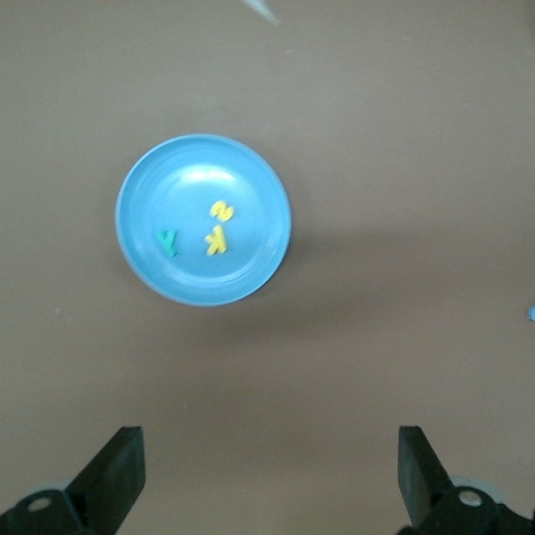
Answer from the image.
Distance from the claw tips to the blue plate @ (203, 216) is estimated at 387 mm.
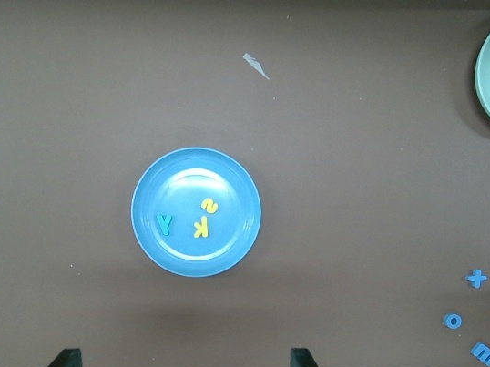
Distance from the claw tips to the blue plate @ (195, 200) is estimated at 400 mm.
